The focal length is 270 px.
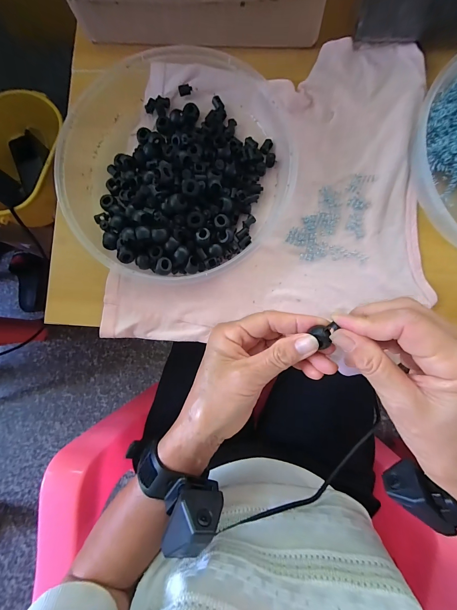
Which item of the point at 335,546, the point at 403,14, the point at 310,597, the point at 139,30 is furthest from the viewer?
the point at 139,30

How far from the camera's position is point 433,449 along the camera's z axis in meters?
0.163

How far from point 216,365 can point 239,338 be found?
28 mm

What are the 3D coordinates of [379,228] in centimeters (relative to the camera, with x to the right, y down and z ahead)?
(15.8, -7.9, 28.0)

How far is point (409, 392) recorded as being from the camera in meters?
0.166

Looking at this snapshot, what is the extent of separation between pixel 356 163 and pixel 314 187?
0.169ft

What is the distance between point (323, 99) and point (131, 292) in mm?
296

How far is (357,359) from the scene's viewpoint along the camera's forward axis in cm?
18.0

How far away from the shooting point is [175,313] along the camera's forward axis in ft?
0.946

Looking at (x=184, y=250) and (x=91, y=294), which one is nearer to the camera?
(x=184, y=250)

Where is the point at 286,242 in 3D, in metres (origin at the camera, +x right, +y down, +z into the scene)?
(0.061, -0.066, 0.283)

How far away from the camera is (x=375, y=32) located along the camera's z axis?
11.11 inches

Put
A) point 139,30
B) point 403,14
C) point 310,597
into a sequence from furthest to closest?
point 139,30
point 403,14
point 310,597

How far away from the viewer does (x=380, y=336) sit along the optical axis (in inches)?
6.76

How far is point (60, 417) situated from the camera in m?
0.815

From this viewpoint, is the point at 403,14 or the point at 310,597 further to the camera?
the point at 403,14

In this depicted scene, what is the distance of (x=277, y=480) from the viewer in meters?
0.324

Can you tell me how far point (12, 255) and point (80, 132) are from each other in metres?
0.757

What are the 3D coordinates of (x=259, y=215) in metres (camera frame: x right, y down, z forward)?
(0.033, -0.096, 0.287)

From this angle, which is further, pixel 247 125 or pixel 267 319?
pixel 247 125

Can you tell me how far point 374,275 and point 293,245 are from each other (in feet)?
0.294

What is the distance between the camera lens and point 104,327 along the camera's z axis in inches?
11.20

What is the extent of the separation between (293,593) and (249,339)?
0.191 m
